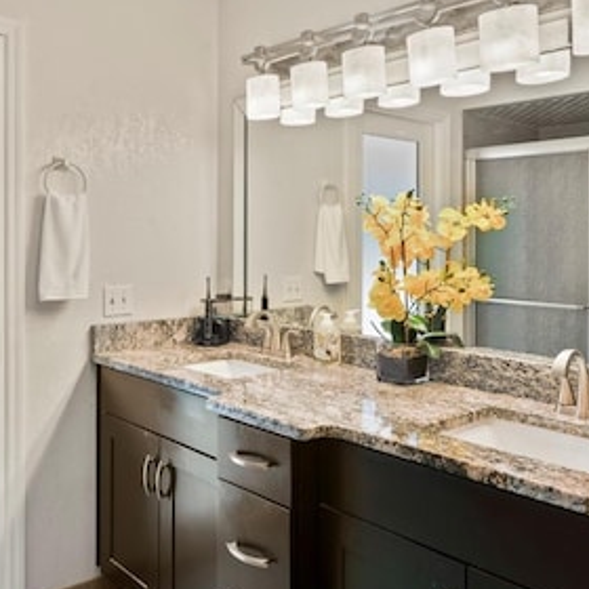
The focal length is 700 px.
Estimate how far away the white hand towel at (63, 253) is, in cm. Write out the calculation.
Opposite edges: (63, 193), (63, 302)
True size ≈ 38.1 cm
Apparent size = 302 − 193 = 109 px
Distance = focal length × true size ÷ apparent size = 700 × 38.1 ÷ 109 = 244.7 cm
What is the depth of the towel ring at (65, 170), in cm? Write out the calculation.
Opposite edges: (40, 175), (86, 175)
True size ≈ 16.3 cm
Apparent size = 86 − 40 = 46 px
Distance = focal length × true size ÷ apparent size = 700 × 16.3 ÷ 46 = 248.0 cm
